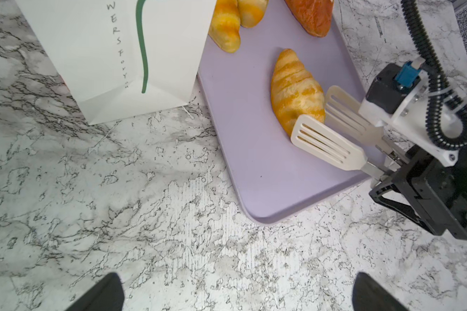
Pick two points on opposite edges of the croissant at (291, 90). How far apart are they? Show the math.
Physical span ≈ 6.1 cm
Edges: (270, 98), (316, 81)
Span in pixels = √((316 − 270)² + (98 − 81)²) = 49 px
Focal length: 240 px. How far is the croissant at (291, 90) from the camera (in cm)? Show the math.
Distance = focal length × physical span ÷ span in pixels = 240 × 6.1 ÷ 49 = 29.9 cm
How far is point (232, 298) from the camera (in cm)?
25.8
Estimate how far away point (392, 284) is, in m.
0.335
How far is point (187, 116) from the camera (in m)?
0.290
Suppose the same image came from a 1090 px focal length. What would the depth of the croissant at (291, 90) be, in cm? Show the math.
Distance = focal length × physical span ÷ span in pixels = 1090 × 6.1 ÷ 49 = 135.7 cm
